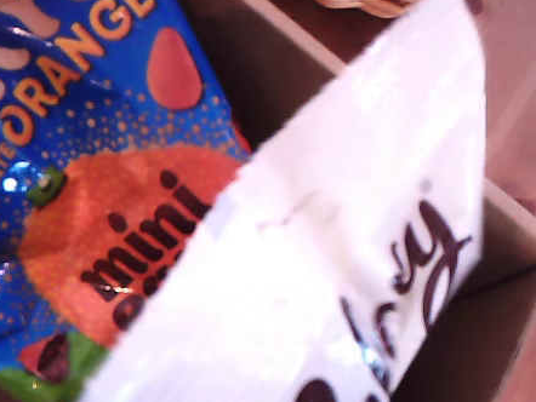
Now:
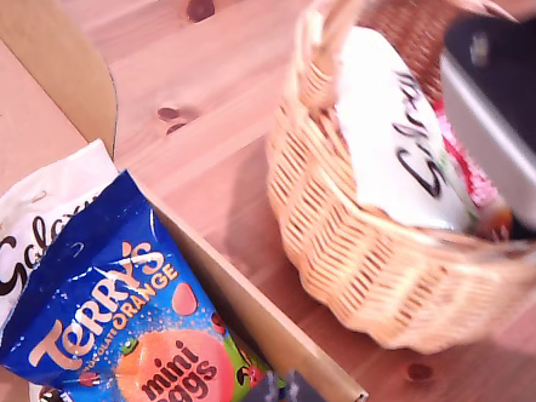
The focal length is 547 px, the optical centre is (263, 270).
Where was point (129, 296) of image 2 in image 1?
[32, 58]
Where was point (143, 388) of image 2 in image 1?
[85, 277]
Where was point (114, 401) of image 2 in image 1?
[24, 310]
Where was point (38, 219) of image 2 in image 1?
out of view
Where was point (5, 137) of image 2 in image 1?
out of view
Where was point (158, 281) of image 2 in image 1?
[107, 20]
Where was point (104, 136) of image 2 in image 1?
out of view
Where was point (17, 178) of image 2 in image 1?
out of view
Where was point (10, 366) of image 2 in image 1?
out of view
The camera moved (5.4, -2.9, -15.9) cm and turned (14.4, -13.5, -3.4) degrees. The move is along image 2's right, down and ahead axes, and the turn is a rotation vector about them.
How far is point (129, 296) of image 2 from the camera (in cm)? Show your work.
Match in image 1: (32, 58)
Lens distortion: small
Without the rotation = (32, 58) rotated by (-14.4, 13.5, 3.4) degrees = (189, 205)
Parallax in y = 205 - 296 = -91 px
Pixels from centre = 205 - 270 = -65 px
Depth = (focal length · move down - pixels from centre · move ahead) / parallax = (547 · (-2.9) - (-65) · (-15.9)) / (-91) = (-1586.3 - 1033.5) / (-91) = -2619.8 / (-91) = 28.8 cm
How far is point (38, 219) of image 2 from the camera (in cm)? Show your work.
Match in image 1: out of view, so can't triangulate
Depth ≈ 30.1 cm
